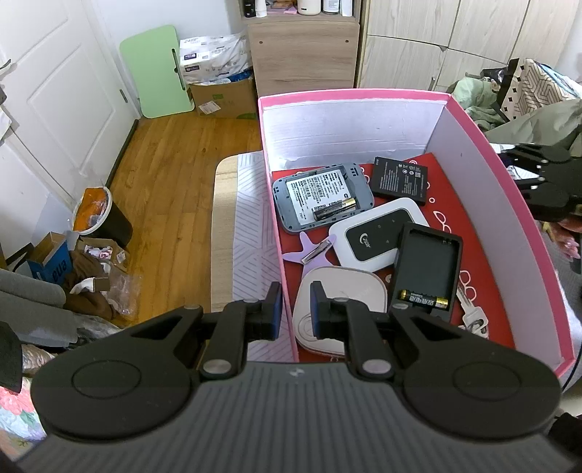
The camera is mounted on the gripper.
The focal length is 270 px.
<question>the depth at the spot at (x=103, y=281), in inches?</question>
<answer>It's 33 inches away.</answer>
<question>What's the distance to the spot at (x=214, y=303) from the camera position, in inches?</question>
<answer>Its depth is about 10 inches.</answer>
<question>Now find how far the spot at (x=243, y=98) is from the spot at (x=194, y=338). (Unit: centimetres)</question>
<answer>~143 centimetres</answer>
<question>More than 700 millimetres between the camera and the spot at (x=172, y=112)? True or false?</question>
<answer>True</answer>
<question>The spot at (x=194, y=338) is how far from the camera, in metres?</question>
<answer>It's 0.08 metres away.</answer>
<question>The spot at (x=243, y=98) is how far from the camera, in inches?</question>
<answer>It's 52 inches away.</answer>
